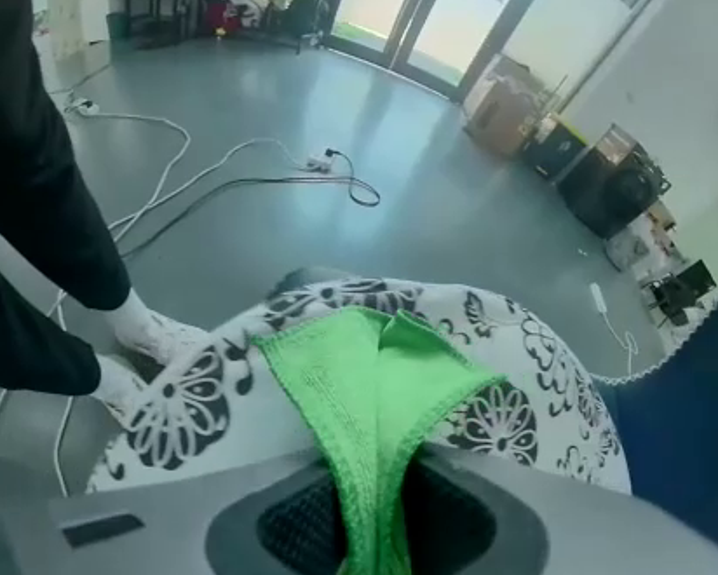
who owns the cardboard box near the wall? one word Unknown
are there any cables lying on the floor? Yes, there are cables lying on the floor.
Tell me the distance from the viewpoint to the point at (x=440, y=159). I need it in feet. 4.5 ft.
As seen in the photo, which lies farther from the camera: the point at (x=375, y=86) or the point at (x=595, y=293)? The point at (x=375, y=86), by depth.
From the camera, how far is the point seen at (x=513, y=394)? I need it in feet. Its depth is about 0.5 ft.
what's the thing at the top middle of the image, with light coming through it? It's a set of glass doors.
